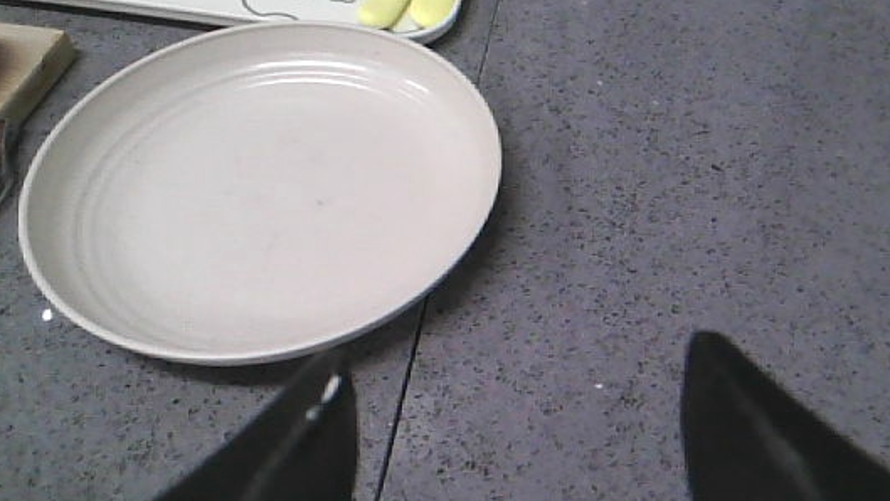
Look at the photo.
If I'm looking through this camera, how far away is the cutting board near [21, 58]? Roughly is fine. Reply in plain English.

The cutting board near [21, 58] has a depth from the camera of 43 cm.

tcp to the plate near [268, 187] along the approach axis, how far
Roughly is fine. Reply in plain English.

Along the gripper's pointing direction, the plate near [268, 187] lies ahead of the fingertips by 26 cm.

so is the cutting board near [21, 58] left of the tool tip or what
Return a boolean.

True

